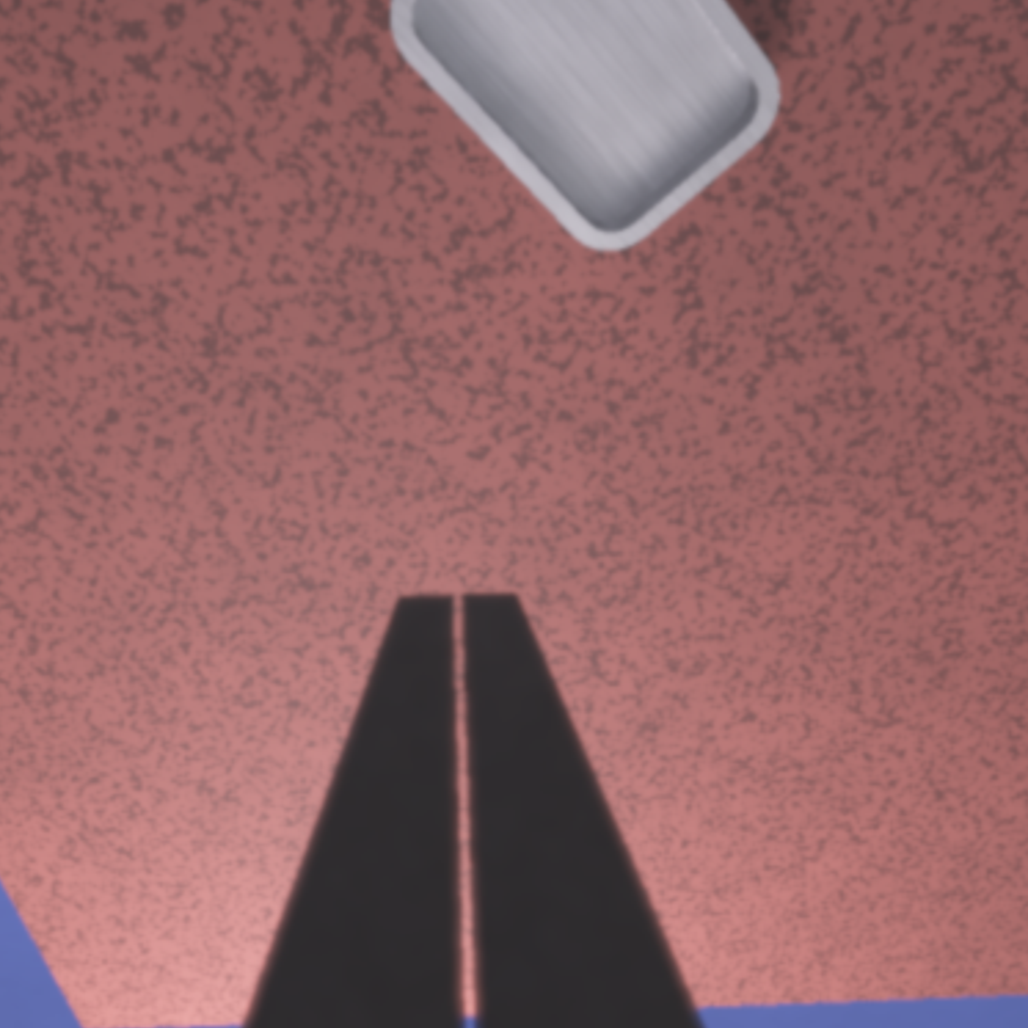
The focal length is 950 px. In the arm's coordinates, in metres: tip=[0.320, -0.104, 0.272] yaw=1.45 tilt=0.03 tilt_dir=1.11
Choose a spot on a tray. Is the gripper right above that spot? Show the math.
Tray: pixel (582, 37)
Going straight down, the gripper lands at: (420, 65)
Error right in the image ≈ 0.041 m
Error up in the image ≈ 0.005 m
Image right, in the arm's axes = (cos(yaw), sin(yaw)) = (cos(1.45), sin(1.45)) = (0.121, 0.993)
Image up, in the arm's axes = (-sin(yaw), cos(yaw)) = (-0.993, 0.121)
Move = error right × image right + error up × image up = 0.041 × (0.121, 0.993) + 0.005 × (-0.993, 0.121) = (0.000, 0.041) m
New position = tip + move = (0.320, -0.104) + (0.000, 0.041) = (0.320, -0.063) m
Distance to move = √(0.000² + 0.041²) = 0.041 m
Lined up (within 0.02 m)? 0.041 ≥ 0.02, so no
